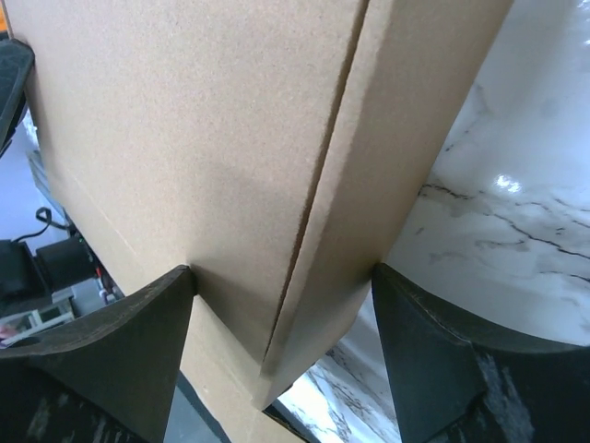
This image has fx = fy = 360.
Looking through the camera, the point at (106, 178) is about 18.5 cm away.
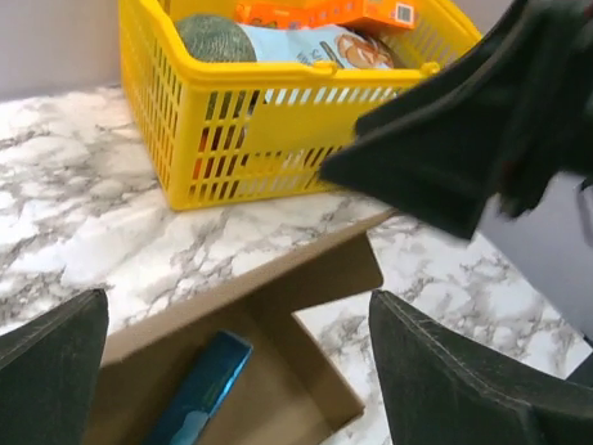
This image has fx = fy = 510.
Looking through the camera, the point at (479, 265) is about 77.6 cm away.
